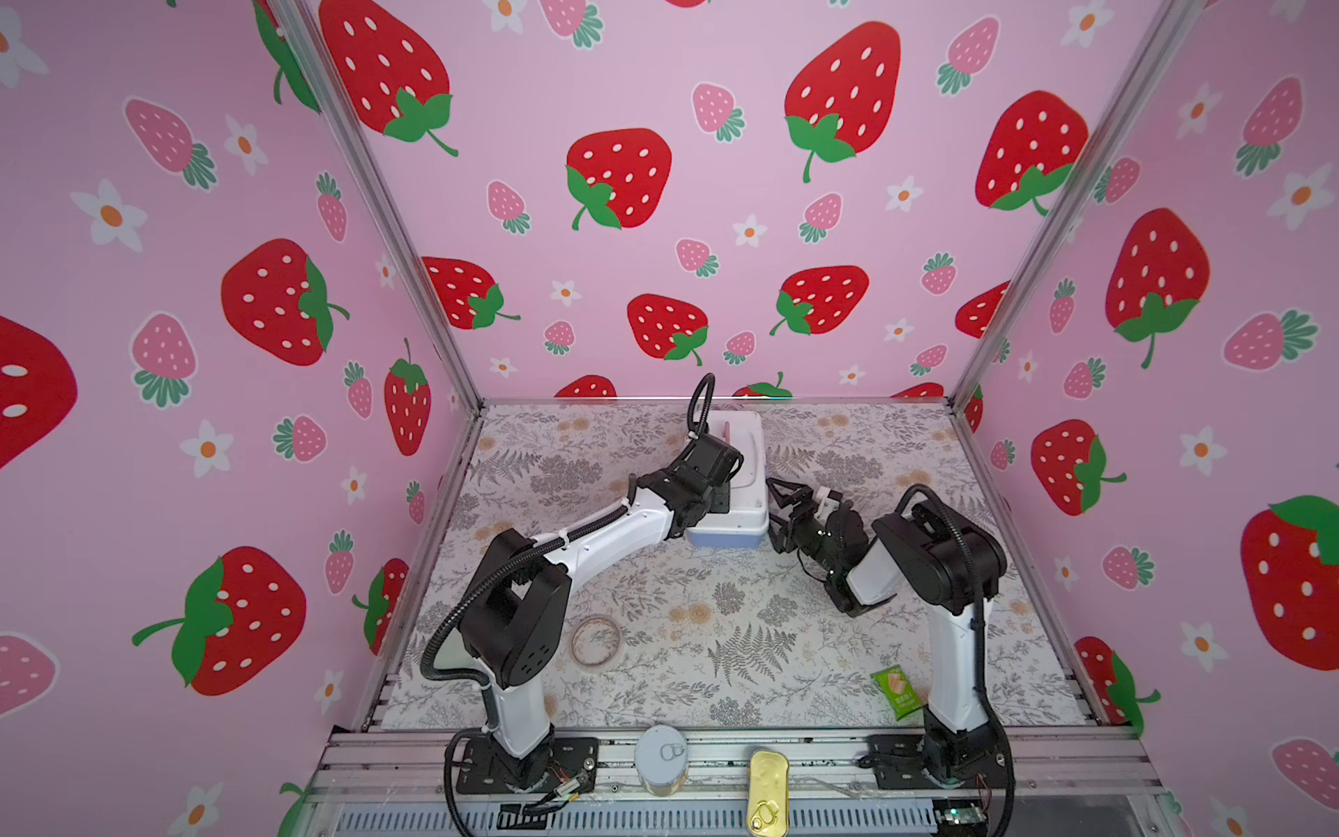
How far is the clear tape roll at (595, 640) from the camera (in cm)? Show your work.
Edge pixels: (595, 614), (595, 665)
Actual span ≈ 8.3 cm
Span in pixels = 665 - 614 = 51 px
Focal length ≈ 510 px
Distance from the camera = focal length * actual span / span in pixels = 510 * 8.3 / 51 = 83.0 cm
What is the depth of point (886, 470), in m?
1.11
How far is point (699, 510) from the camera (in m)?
0.68
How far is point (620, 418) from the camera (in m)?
1.21
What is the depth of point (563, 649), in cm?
87.1
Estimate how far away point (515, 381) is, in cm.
122.4
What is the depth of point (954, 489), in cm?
108.2
